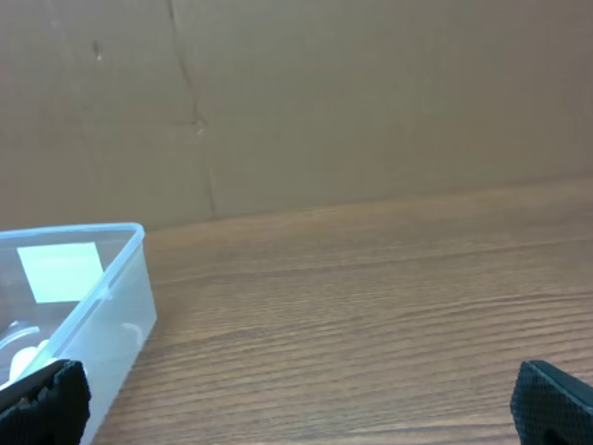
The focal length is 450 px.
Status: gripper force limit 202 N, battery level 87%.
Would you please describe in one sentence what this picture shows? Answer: A clear plastic bin with a pale green square and something white visible in it stands at the left of a brown wood-grain surface, with a plain brownish wall behind and black gripper fingers at the lower corners.
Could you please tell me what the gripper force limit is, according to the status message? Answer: It is 202 N.
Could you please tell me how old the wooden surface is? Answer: I'm sorry, but the photo can't tell me how old the wooden surface is.
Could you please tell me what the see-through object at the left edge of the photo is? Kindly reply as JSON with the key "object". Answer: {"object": "clear plastic container"}
how far apart the spot at [409, 85] and the surface at [471, 318] Answer: 31.1 cm or so.
For my depth test, please say which of the surface at [459, 419] and the spot at [409, 85] is the farther object. Answer: I think the spot at [409, 85].
